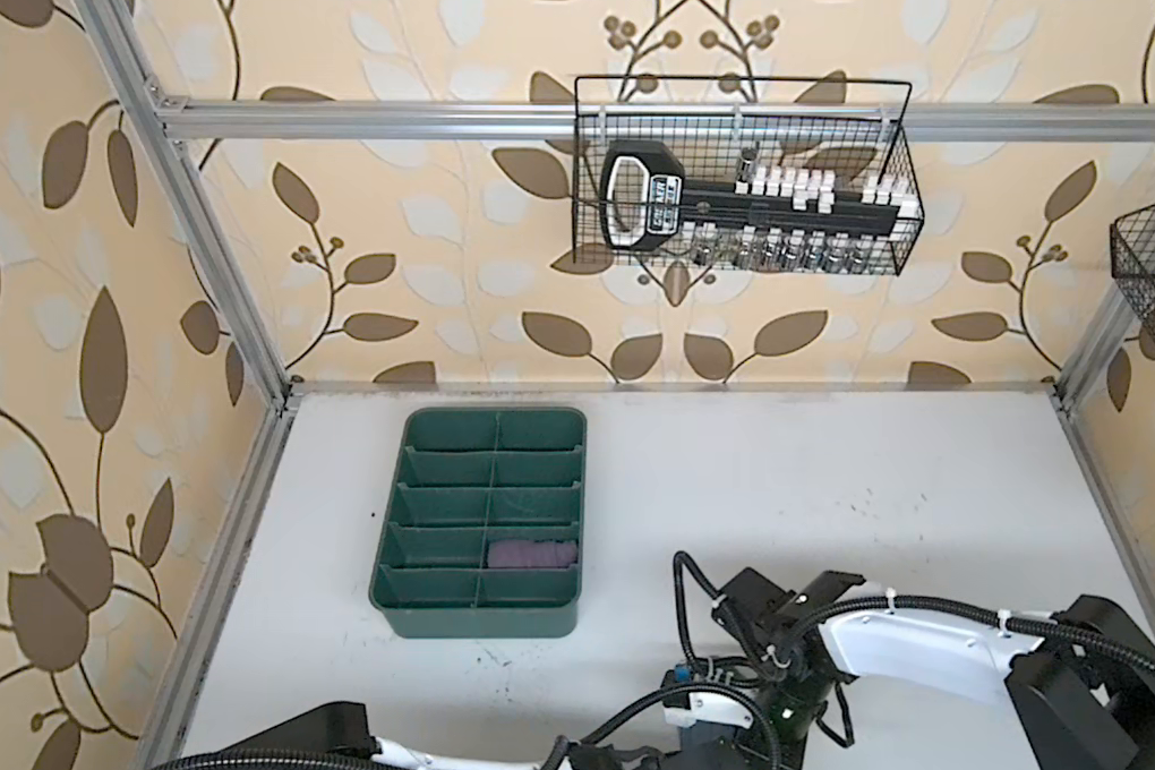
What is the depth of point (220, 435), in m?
1.084
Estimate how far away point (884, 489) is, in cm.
110.5
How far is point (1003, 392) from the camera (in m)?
1.227
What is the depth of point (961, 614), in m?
0.570
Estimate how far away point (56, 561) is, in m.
0.792
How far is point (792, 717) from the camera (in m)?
0.760
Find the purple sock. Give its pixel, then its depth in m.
(507, 553), 0.982 m
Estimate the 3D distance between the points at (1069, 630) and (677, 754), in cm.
29.1
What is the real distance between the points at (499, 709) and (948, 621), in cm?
52.3
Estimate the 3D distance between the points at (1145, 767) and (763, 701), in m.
0.338
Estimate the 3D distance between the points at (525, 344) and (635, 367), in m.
0.165
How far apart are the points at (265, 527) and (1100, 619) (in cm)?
95.4
